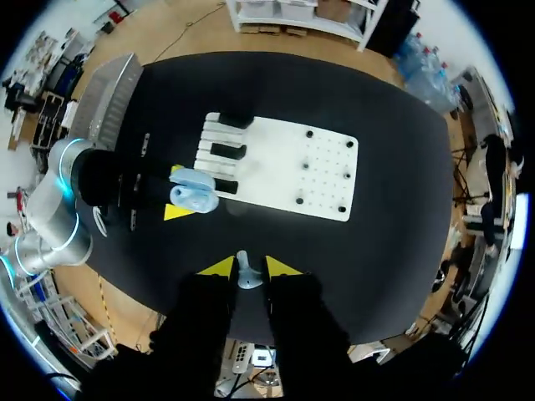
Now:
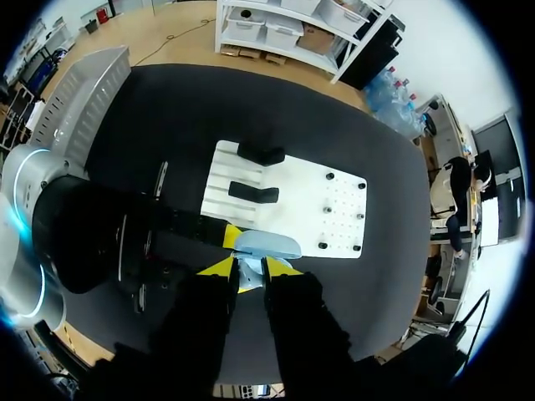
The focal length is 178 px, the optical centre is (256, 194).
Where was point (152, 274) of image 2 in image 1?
[138, 203]
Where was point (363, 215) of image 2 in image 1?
[351, 175]
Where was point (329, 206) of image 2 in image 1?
[309, 163]
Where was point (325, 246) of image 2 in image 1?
[301, 201]
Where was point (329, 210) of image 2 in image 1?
[309, 167]
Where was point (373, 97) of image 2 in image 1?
[403, 65]
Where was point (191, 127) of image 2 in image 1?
[189, 106]
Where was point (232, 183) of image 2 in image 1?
[213, 144]
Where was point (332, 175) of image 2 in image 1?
[311, 133]
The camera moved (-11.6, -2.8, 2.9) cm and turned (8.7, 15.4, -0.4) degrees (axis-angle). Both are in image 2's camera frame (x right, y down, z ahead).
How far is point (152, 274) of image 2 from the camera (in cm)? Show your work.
In image 1: (138, 203)
Lens distortion: too large to triangulate
Depth ≈ 11.4 cm
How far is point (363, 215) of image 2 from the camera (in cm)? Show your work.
In image 1: (351, 175)
Lens distortion: too large to triangulate
Depth ≈ 28.9 cm
